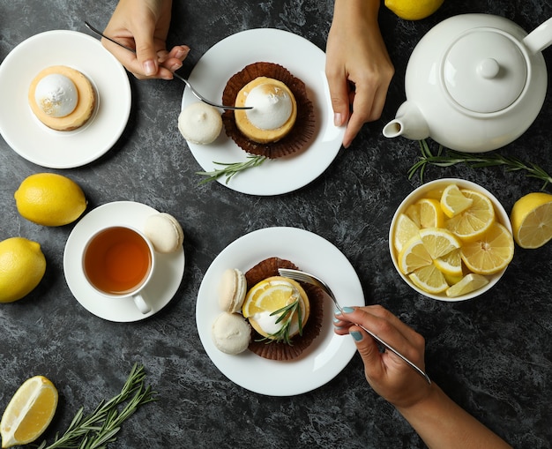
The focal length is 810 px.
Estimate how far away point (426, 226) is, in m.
0.958
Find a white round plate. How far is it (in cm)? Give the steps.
Pixel: (321, 347)
Edges: (280, 395), (286, 228)
Apparent size = sqrt((286 - 280)^2 + (395 - 228)^2) = 167 px
Physical size ≈ 20.2 cm
Distance = focal length * physical size / apparent size = 810 * 20.2 / 167 = 98.0 cm
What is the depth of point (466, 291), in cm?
93.5
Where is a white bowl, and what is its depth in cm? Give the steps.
Pixel: (422, 194)
Edges: (443, 178), (452, 301)
Apparent size = sqrt((452 - 443)^2 + (301 - 178)^2) = 123 px
Physical size ≈ 14.4 cm
Distance = focal length * physical size / apparent size = 810 * 14.4 / 123 = 94.8 cm
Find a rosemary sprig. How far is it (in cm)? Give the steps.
Pixel: (475, 163)
Edges: (419, 156), (551, 177)
Apparent size = sqrt((551 - 419)^2 + (177 - 156)^2) = 134 px
Physical size ≈ 16.4 cm
Distance = focal length * physical size / apparent size = 810 * 16.4 / 134 = 99.1 cm
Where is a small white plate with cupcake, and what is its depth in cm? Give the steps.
Pixel: (316, 93)
Edges: (249, 30), (286, 192)
Apparent size = sqrt((286 - 249)^2 + (192 - 30)^2) = 166 px
Physical size ≈ 20.1 cm
Distance = focal length * physical size / apparent size = 810 * 20.1 / 166 = 98.1 cm
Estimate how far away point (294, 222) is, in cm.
101.0
